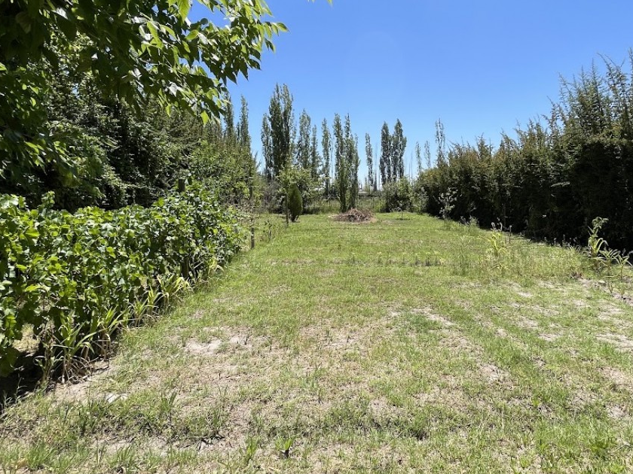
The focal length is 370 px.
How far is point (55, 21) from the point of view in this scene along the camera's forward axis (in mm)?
1609

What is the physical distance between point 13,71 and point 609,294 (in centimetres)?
675

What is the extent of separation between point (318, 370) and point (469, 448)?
1.38 meters

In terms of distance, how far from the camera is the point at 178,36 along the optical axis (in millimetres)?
1876

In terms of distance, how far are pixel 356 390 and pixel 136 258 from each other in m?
2.66

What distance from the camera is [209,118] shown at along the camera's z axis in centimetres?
210

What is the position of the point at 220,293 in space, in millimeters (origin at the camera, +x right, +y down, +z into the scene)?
(-1344, 798, 5778)

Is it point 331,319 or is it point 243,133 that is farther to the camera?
point 243,133

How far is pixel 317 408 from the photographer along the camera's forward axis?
2.79 m

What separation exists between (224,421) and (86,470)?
754mm

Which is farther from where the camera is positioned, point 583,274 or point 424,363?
point 583,274

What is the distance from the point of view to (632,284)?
17.4 ft

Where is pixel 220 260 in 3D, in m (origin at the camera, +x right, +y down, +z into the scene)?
(-1.67, 0.40, 7.13)

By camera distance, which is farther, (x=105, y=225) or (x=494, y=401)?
(x=105, y=225)

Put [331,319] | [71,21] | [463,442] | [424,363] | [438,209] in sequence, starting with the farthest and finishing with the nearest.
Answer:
[438,209]
[331,319]
[424,363]
[463,442]
[71,21]

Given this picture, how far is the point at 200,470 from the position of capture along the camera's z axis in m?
2.33

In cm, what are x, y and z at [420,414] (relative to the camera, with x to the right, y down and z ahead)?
(75, 123, 262)

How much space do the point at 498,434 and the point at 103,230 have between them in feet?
11.9

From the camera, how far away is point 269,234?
11.8 metres

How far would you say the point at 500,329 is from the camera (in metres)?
4.03

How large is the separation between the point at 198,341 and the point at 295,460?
2.03 m

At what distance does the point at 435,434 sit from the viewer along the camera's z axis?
2.43 meters

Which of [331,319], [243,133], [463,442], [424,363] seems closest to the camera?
[463,442]
